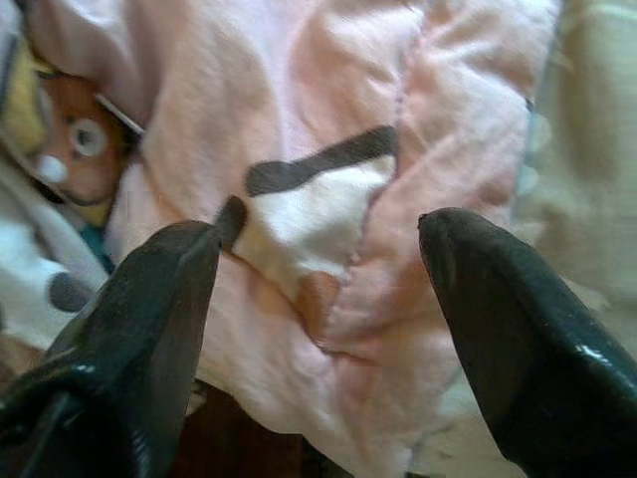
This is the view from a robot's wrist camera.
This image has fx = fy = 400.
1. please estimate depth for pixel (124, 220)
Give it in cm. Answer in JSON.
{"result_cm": 15.0}
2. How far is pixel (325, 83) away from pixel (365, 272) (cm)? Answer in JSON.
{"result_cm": 6.3}
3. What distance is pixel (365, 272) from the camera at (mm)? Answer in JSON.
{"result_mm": 121}
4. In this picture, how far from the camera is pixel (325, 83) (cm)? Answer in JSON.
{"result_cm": 13.1}
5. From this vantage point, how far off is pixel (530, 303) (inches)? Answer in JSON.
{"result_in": 2.4}
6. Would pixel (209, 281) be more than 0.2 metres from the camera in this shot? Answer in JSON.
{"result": false}
